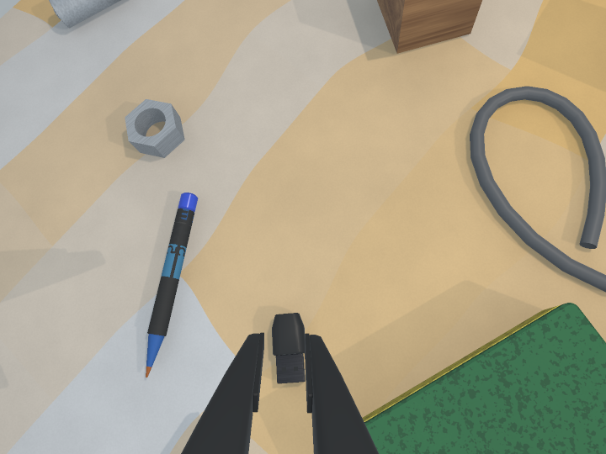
(1) how about the pen seen at (170, 277), is it farther than 50 cm from the camera
(Y/N)
Solution: N
(2) how about the nut seen at (147, 119), is it farther than 12 cm from the camera
(Y/N)
Solution: Y
(3) how about the plug seen at (289, 347), is it farther than 30 cm from the camera
(Y/N)
Solution: N
(4) how about the surface at (409, 244), is it farther than 50 cm from the camera
(Y/N)
Solution: N
(5) how about the surface at (444, 223), is it farther than 10 cm from the camera
(Y/N)
Solution: Y
(6) how about the surface at (277, 76), is it farther than 50 cm from the camera
(Y/N)
Solution: N
(7) Please tell me the depth of the surface at (188, 273) as seen from the camera. (Unit: cm) Leave out the unit.
Solution: 22.1
(8) distance from camera to the surface at (236, 203) in cm? Leave out the unit.
Solution: 22.9
